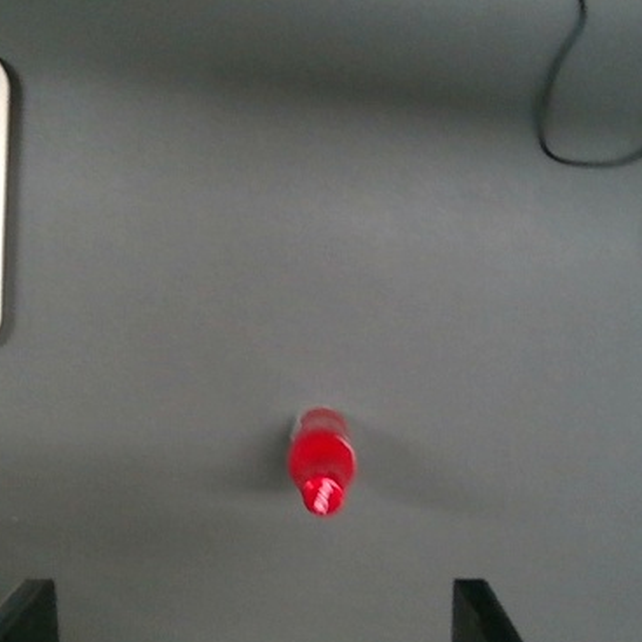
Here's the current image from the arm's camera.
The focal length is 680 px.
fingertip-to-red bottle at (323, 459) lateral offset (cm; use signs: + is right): 3
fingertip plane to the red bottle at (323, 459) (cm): 32
